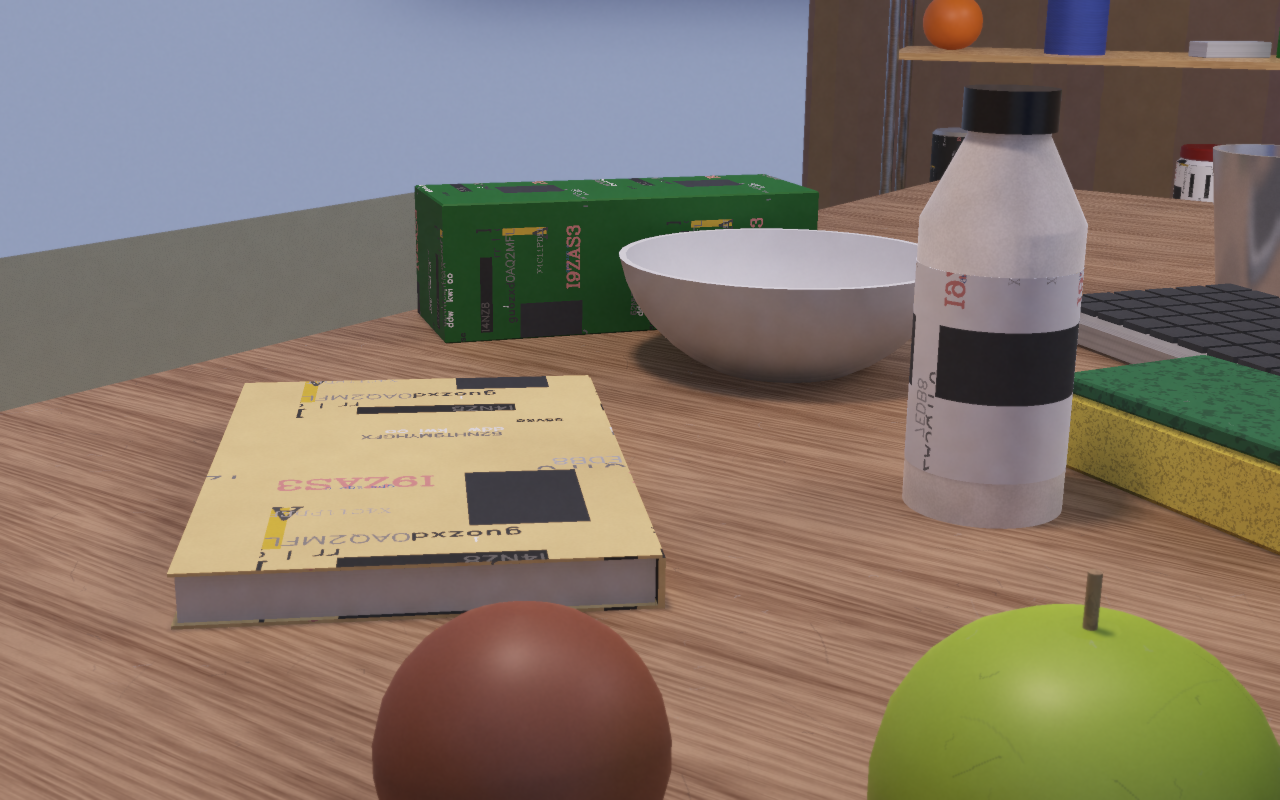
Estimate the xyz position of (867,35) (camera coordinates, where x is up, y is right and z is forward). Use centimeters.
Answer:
(128.2, 80.0, 544.4)

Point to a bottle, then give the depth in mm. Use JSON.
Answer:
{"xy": [996, 319], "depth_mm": 479}

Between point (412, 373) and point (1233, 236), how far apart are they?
0.46 metres

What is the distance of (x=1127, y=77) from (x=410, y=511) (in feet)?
14.33

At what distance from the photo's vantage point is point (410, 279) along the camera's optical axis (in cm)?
481.1

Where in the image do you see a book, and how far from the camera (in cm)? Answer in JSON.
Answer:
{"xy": [414, 505], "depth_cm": 46.4}

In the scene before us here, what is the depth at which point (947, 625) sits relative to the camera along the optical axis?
1.389ft

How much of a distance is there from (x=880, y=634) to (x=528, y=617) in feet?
0.52

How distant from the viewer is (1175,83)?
14.150ft

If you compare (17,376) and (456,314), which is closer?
(456,314)

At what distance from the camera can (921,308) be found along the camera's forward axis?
49.7 centimetres

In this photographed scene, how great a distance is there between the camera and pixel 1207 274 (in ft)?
3.02

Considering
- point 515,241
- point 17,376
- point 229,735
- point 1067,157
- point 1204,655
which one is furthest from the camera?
point 1067,157

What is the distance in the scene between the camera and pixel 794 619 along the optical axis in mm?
426

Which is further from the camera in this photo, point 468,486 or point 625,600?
point 468,486

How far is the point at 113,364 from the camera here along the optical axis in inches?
147.90

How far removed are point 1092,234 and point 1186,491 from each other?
0.58 metres

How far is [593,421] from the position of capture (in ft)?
1.81

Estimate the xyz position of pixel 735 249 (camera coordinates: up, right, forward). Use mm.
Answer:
(73, 46, 752)
